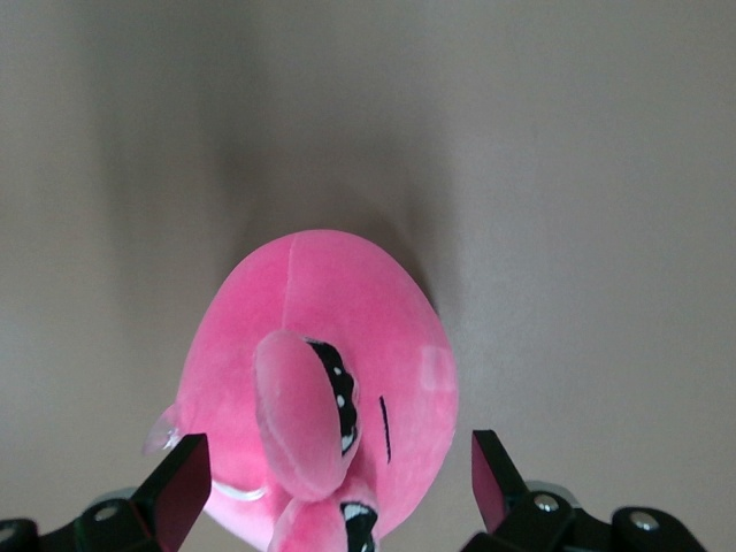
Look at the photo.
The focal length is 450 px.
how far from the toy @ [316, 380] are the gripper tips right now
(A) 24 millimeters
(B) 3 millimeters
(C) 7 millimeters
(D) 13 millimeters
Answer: A
